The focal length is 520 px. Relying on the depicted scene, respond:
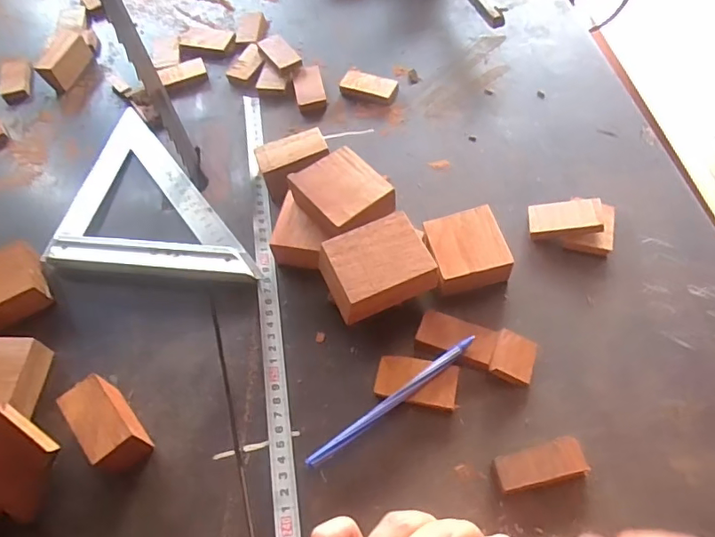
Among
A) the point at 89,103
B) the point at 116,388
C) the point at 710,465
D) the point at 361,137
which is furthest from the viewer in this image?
the point at 89,103

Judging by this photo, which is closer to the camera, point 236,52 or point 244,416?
point 244,416

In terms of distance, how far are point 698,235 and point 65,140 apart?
1.932 ft

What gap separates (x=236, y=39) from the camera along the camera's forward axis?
582mm

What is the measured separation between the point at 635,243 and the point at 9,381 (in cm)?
46.6

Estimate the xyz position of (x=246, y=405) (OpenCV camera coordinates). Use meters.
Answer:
(-0.077, 0.096, 0.368)

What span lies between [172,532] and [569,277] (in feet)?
1.071

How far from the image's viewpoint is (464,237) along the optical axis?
39.5cm

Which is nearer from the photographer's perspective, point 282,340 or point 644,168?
point 282,340

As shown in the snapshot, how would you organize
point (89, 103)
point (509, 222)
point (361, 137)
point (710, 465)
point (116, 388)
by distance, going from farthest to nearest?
1. point (89, 103)
2. point (361, 137)
3. point (509, 222)
4. point (116, 388)
5. point (710, 465)

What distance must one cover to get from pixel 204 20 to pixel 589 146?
0.451 meters

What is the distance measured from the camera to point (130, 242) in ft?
1.441

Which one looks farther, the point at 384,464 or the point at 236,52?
the point at 236,52

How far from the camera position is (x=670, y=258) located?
0.400 metres

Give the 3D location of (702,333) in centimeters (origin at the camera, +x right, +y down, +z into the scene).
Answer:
(24.5, 4.6, 36.7)

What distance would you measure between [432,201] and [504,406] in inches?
7.12

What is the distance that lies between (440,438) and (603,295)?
165 millimetres

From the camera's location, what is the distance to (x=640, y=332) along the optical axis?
1.218ft

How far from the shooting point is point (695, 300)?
37.9cm

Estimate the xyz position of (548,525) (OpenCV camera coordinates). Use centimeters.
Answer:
(11.5, 15.5, 31.4)

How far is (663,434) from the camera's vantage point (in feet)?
1.094

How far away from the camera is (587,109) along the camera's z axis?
49.2cm

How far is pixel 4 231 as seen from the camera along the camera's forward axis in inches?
18.70
